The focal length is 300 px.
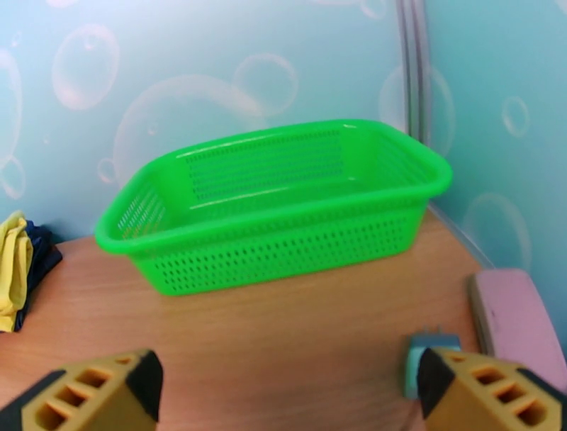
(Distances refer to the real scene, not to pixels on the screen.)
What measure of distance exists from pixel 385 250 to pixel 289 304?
11.2cm

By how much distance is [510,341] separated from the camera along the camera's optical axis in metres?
0.156

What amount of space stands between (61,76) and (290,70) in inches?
16.03

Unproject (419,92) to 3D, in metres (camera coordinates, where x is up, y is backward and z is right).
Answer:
(0.212, -0.419, 0.211)

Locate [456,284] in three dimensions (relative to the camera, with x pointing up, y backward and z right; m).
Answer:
(-0.062, -0.256, 0.165)

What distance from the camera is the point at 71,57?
328 mm

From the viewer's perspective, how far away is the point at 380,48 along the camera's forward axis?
0.402 m

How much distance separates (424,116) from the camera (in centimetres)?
43.5

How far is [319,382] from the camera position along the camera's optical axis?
198mm

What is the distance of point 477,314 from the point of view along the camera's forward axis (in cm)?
20.7

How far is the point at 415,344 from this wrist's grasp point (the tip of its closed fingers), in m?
0.137

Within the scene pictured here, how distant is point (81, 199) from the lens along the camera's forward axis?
453mm

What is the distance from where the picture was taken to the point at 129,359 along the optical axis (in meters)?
0.075

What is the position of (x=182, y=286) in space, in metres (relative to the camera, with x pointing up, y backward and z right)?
(-0.063, -0.277, -0.107)

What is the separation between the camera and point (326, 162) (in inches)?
17.86

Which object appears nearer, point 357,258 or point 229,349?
point 229,349

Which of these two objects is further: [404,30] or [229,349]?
[404,30]

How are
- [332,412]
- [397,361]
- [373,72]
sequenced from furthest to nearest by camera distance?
[373,72] > [397,361] > [332,412]

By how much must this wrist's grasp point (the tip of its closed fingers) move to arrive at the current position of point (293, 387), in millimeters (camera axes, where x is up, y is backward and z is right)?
(-74, -107, 0)

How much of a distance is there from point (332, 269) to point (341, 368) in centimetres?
11.8

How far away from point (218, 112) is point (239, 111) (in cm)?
3.2

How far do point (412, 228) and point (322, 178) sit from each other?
0.208 metres

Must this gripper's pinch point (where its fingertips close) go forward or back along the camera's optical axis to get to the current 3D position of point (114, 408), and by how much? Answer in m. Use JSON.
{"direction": "back", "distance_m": 0.036}

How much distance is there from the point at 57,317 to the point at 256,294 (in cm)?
27.5

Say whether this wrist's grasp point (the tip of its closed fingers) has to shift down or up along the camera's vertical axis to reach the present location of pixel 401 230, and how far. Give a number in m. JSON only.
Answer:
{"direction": "up", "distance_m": 0.041}

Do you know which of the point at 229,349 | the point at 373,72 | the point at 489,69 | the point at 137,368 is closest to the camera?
the point at 137,368

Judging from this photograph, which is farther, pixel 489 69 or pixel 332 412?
pixel 489 69
